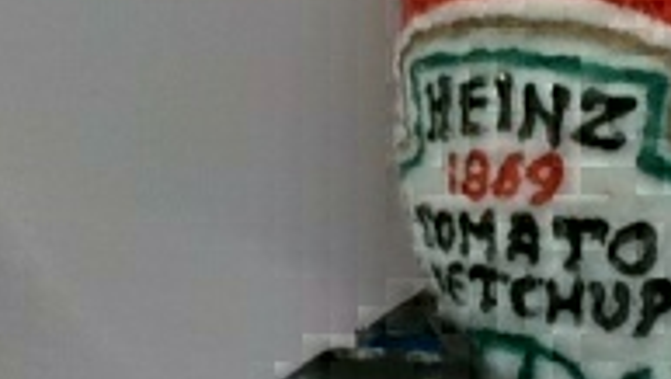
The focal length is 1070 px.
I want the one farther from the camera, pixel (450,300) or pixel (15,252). pixel (15,252)
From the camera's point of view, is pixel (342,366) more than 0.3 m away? no
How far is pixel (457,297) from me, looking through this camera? 0.145 m
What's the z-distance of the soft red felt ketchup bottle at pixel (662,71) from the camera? 0.134 m
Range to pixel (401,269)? 0.183 m
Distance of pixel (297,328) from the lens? 0.185 m
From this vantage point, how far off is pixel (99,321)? 0.187 m
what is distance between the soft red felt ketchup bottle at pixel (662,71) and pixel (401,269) 0.065 m
